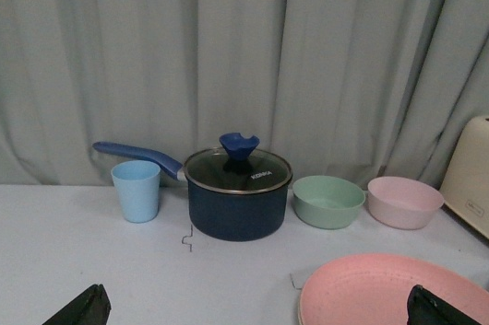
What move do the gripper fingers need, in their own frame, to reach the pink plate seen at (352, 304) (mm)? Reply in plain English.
Approximately 153 millimetres to the right, 245 millimetres down and 244 millimetres forward.

